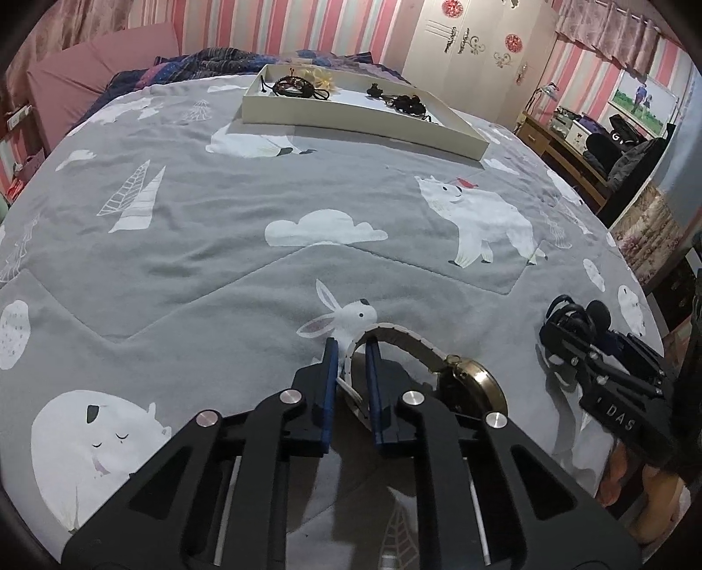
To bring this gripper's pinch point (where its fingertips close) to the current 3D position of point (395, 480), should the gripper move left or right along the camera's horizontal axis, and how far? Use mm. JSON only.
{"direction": "right", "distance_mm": 20}

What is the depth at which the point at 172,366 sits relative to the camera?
0.10m

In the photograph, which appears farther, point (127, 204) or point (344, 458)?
point (127, 204)

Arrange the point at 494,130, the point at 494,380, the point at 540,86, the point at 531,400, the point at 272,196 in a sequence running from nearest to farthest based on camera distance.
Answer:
the point at 494,380 → the point at 531,400 → the point at 272,196 → the point at 494,130 → the point at 540,86

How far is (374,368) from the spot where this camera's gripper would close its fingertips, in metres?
0.04

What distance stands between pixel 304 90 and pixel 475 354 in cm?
39.3

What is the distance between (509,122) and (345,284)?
335.2cm

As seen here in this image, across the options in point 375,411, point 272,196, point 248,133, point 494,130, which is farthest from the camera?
point 494,130

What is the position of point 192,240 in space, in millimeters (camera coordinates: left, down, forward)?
(100, -25, 149)

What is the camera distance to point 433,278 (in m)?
0.17

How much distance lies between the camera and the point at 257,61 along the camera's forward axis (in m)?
1.19

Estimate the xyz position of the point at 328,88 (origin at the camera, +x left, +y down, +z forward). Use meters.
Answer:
(0.036, -0.316, 0.366)

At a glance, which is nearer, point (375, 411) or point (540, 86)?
point (375, 411)

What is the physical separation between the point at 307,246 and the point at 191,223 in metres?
0.08

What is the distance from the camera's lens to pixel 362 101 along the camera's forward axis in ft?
1.25

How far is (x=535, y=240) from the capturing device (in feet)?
0.82

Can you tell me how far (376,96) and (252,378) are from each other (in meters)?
0.49

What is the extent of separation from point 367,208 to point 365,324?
98 mm

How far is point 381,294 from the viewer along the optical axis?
157 mm

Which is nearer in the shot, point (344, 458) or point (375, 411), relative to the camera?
point (375, 411)

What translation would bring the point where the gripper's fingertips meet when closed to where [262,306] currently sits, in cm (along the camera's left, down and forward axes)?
(4.6, -2.1, 0.5)

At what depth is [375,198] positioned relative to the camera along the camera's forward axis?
212mm

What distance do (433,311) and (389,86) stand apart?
481 millimetres

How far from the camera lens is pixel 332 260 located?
6.48 inches

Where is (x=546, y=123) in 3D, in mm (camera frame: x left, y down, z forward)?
(-2164, -1732, 2034)

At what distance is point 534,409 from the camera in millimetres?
130

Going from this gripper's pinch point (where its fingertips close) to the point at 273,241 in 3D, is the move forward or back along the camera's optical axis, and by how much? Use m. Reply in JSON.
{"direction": "forward", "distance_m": 0.032}
